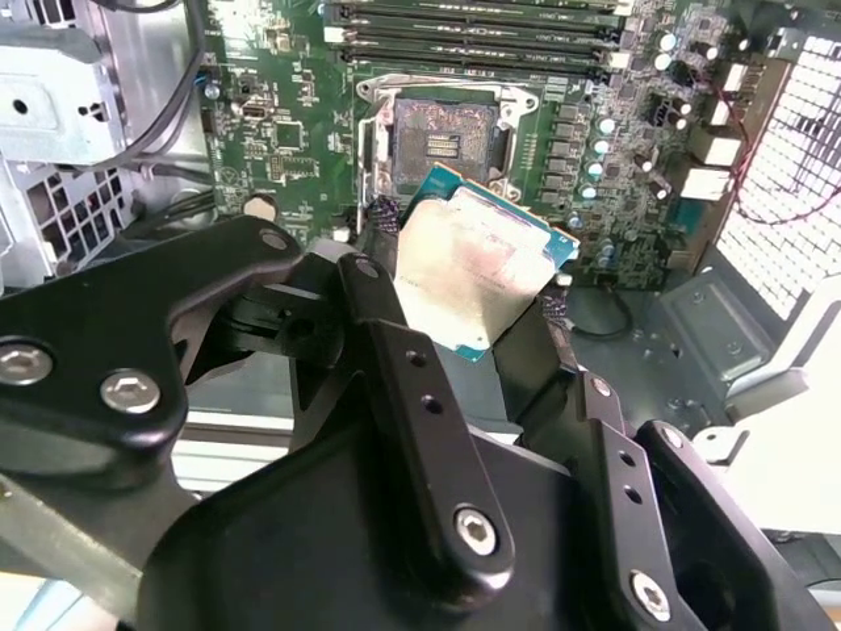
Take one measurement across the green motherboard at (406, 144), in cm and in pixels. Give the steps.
Physical size ~ 28.4 cm
Edges: (209, 144), (685, 144)
Apparent size = 685 - 209 = 476 px
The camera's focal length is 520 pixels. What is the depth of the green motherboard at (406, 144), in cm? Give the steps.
Depth = focal length * physical size / apparent size = 520 * 28.4 / 476 = 31.0 cm
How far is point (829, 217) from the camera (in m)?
0.222
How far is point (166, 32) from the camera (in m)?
0.292
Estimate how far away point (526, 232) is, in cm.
13.9
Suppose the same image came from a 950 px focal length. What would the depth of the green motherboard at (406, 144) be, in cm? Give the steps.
Depth = focal length * physical size / apparent size = 950 * 28.4 / 476 = 56.7 cm
